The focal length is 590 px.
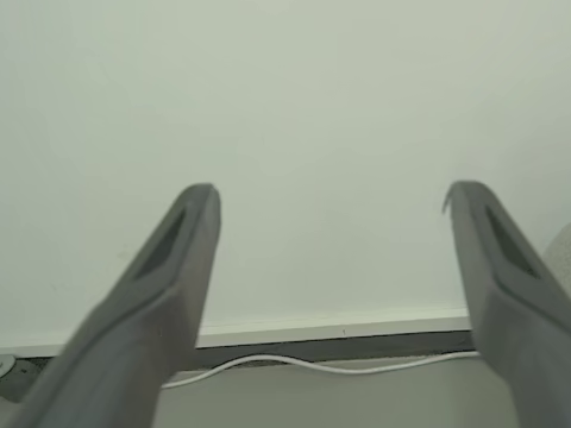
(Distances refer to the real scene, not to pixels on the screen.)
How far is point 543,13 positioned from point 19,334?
74.0 centimetres

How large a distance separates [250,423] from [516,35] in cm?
50.7

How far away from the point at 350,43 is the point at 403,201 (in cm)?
18.0

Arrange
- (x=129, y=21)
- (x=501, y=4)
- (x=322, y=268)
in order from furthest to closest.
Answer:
(x=322, y=268)
(x=129, y=21)
(x=501, y=4)

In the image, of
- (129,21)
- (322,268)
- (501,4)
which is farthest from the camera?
(322,268)

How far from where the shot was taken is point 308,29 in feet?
1.706

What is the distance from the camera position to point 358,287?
685 millimetres

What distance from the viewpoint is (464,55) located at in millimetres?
513

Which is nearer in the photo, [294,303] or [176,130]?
[176,130]

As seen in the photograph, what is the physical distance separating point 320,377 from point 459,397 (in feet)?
0.538

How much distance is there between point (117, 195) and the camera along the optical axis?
2.167 feet

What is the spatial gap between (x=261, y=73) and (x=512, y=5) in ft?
0.765

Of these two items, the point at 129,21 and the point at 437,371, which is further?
the point at 437,371

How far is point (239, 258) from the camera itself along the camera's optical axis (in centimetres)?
68.7

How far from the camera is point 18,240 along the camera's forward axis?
0.719 meters

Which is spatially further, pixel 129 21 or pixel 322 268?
pixel 322 268

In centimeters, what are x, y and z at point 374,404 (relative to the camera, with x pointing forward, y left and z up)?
(68.0, -10.1, -21.3)

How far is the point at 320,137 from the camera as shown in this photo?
582 mm

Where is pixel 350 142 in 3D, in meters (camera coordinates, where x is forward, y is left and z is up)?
(0.580, -0.066, 0.072)

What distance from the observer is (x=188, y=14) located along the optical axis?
529mm

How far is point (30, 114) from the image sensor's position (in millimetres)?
615

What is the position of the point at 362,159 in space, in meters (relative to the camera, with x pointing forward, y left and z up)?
(0.590, -0.079, 0.055)

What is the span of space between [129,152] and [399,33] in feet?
1.003
